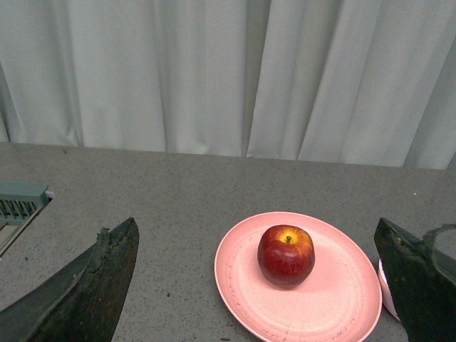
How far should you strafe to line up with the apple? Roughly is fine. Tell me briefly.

64 mm right to line up with the apple.

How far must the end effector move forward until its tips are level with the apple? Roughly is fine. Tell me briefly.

That'd be 179 mm.

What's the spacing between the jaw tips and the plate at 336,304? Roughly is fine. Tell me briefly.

That's about 346 mm.

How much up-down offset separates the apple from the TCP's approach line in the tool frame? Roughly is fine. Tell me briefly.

Go 199 mm down.

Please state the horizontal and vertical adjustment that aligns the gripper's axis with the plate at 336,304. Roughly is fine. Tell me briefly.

Go 137 mm right and 273 mm down.

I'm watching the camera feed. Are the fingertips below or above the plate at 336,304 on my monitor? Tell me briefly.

The fingertips appear above the plate at 336,304 in the frame.

